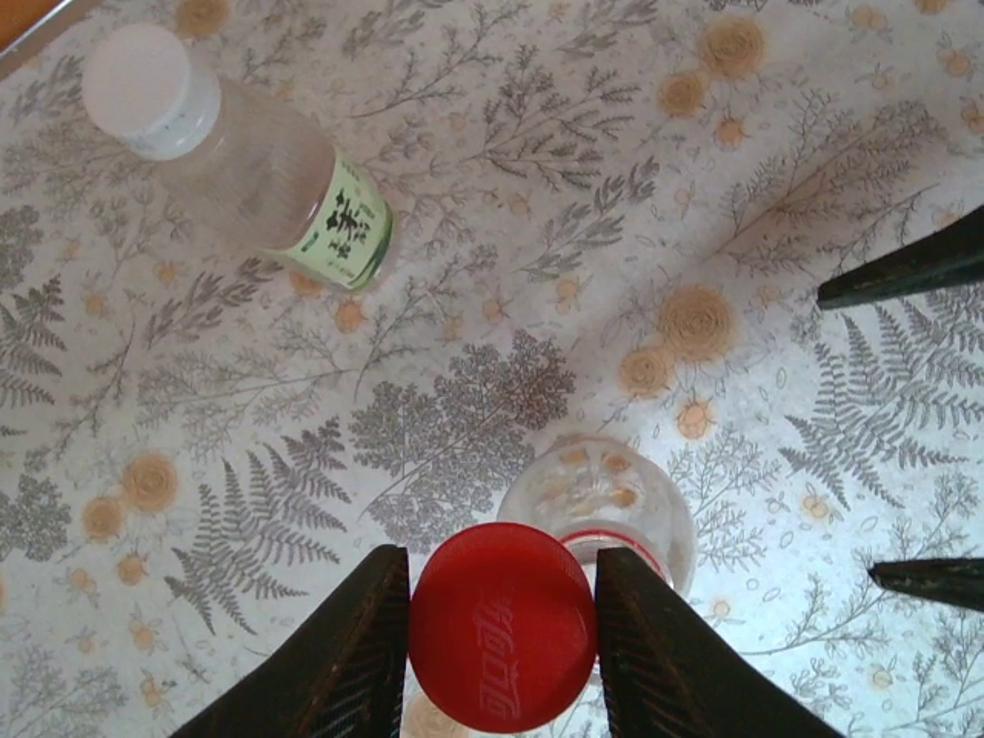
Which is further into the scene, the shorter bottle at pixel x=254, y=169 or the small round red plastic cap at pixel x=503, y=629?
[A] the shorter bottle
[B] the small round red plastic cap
[A] the shorter bottle
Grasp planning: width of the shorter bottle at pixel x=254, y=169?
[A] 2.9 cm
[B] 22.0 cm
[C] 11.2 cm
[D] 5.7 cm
[D] 5.7 cm
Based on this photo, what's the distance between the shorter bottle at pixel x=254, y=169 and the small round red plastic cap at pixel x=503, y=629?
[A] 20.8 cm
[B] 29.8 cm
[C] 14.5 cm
[A] 20.8 cm
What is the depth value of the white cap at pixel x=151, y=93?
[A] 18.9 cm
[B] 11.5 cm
[A] 18.9 cm
